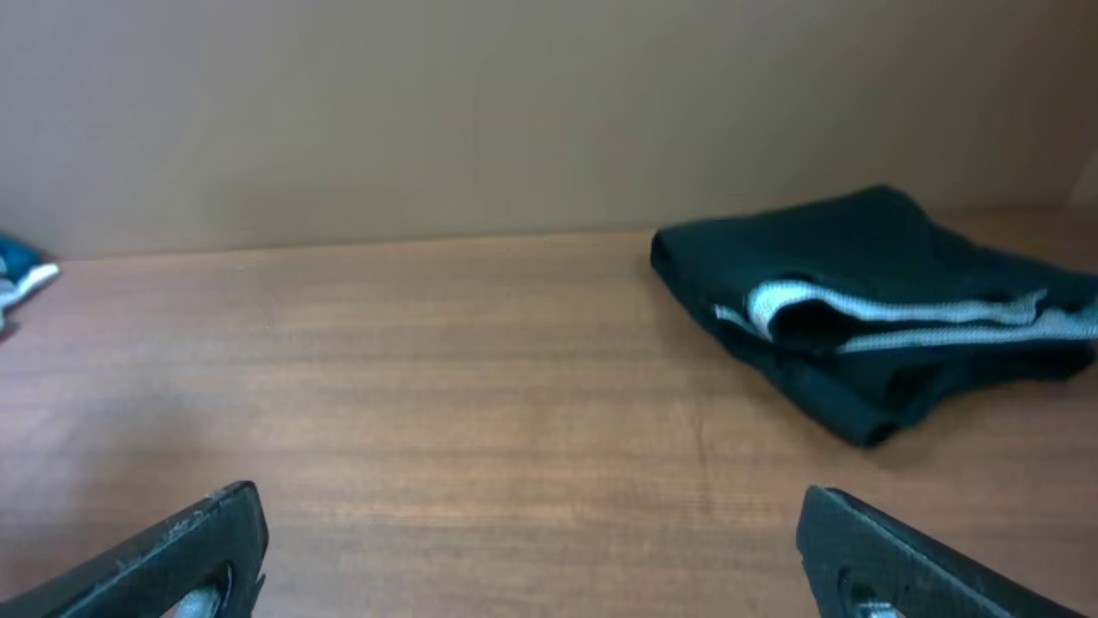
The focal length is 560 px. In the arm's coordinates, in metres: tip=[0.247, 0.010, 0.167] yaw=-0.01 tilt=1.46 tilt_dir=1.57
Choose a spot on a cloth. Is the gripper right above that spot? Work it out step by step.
Cloth: pixel (886, 316)
Where the gripper would land: below the picture
Offset right in the picture ≈ 0.206 m
Offset up in the picture ≈ 0.233 m
Picture right, in the arm's axes = (cos(yaw), sin(yaw)) = (cos(-0.01), sin(-0.01)) = (1.000, -0.010)
Picture up, in the arm's axes = (-sin(yaw), cos(yaw)) = (0.010, 1.000)
Move = offset right × picture right + offset up × picture up = 0.206 × (1.000, -0.010) + 0.233 × (0.010, 1.000) = (0.208, 0.231) m
Goal = tip + move = (0.247, 0.010) + (0.208, 0.231) = (0.455, 0.241) m
Distance to move = √(0.208² + 0.231²) = 0.311 m
Lined up (within 0.02 m)? 0.311 ≥ 0.02, so no
